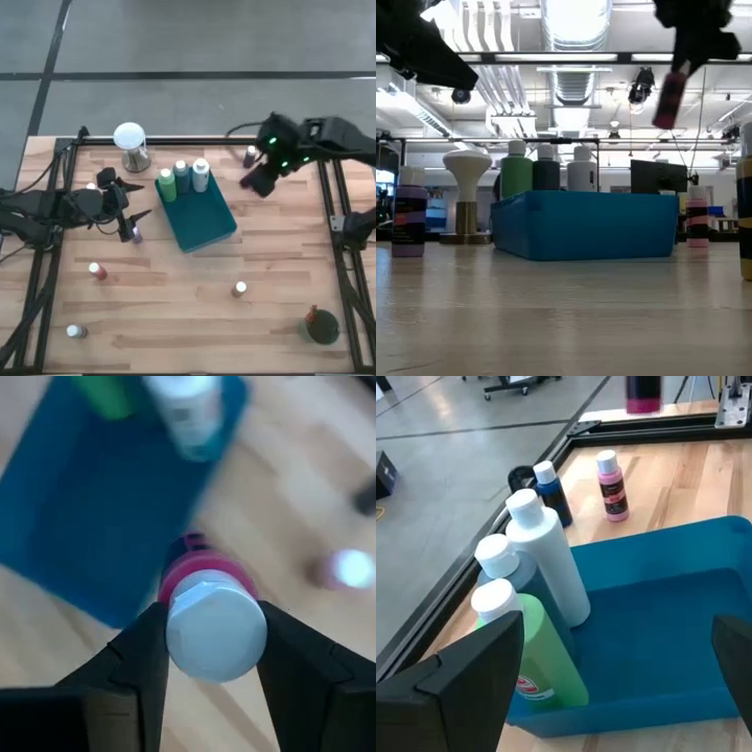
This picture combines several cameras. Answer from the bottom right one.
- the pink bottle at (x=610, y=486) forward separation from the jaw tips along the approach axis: 14.8 in
